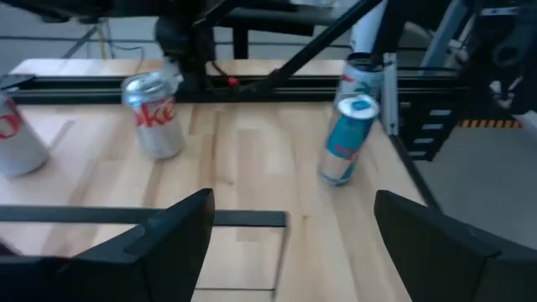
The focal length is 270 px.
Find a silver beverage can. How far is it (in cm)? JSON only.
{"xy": [148, 96], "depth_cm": 35.1}
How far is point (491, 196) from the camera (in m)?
1.387
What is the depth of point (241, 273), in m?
0.314
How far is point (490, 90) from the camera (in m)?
0.543
